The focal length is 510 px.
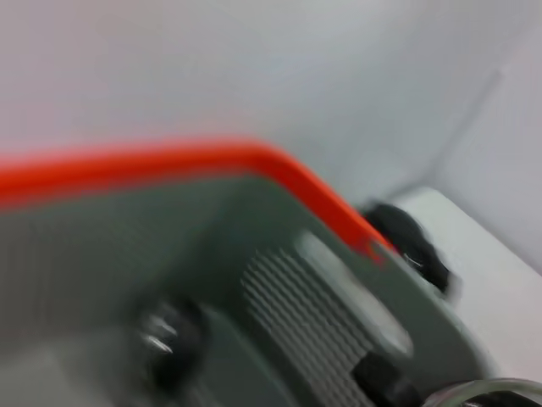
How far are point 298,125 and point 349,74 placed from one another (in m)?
0.065

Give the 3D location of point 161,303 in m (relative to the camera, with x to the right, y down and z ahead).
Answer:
(-0.087, 0.081, 0.431)

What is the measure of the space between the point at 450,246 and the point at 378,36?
16.73 inches

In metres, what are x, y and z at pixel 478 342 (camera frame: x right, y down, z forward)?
(0.141, 0.091, 0.346)

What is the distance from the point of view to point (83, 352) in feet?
1.426

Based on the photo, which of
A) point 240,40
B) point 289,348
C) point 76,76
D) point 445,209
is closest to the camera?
point 76,76

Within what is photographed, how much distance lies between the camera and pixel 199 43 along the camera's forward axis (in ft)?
1.099

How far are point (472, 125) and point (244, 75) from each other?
0.588 meters

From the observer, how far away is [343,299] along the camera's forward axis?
42.3 cm

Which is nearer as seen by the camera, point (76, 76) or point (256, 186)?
point (76, 76)

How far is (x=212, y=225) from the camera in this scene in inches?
17.72

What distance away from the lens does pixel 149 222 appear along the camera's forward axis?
400 mm

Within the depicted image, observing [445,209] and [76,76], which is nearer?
[76,76]

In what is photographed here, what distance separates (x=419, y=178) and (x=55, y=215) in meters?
0.642

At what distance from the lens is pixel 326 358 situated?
445 mm

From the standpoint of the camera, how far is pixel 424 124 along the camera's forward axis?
69.2cm

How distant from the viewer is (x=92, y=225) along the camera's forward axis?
0.365 metres

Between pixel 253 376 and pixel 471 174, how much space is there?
570mm

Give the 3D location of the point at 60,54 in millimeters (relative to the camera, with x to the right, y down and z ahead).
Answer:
(-110, -82, 281)

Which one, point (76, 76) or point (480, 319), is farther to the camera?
point (480, 319)

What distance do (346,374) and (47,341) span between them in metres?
0.246

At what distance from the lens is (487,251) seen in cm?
81.0

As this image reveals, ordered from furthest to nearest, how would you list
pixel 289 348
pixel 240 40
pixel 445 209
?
pixel 445 209, pixel 289 348, pixel 240 40
